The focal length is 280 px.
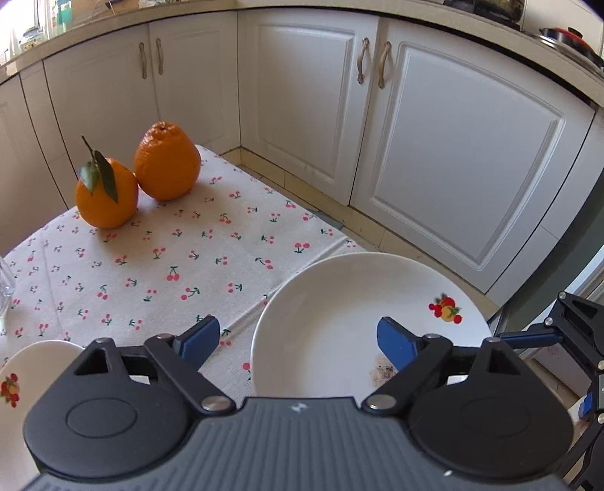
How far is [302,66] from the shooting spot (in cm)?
78.7

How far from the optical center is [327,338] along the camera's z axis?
199 millimetres

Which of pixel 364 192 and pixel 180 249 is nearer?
pixel 180 249

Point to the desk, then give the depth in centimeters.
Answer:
(170, 257), 25.5 centimeters

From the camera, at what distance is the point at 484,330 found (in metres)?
0.176

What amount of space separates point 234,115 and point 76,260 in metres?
1.104

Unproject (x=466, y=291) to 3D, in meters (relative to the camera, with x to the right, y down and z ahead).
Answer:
(0.570, 0.130, 0.835)

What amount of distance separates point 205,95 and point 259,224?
0.975m

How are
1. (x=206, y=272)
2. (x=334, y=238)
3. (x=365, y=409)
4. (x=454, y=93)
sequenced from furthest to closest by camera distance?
(x=454, y=93), (x=334, y=238), (x=206, y=272), (x=365, y=409)

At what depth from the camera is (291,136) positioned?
1020 millimetres

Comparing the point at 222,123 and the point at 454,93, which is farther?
the point at 222,123

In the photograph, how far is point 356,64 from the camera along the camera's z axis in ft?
2.155

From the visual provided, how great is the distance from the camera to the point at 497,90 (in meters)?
0.444

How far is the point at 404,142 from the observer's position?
0.723 meters

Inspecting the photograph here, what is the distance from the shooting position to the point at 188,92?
2.973 feet

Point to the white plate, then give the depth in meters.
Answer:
[339,302], 0.212 meters

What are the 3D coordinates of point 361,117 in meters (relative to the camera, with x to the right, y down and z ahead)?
(0.187, -0.410, 0.762)

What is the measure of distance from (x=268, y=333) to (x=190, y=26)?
1.095m

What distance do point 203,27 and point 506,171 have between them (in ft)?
3.620
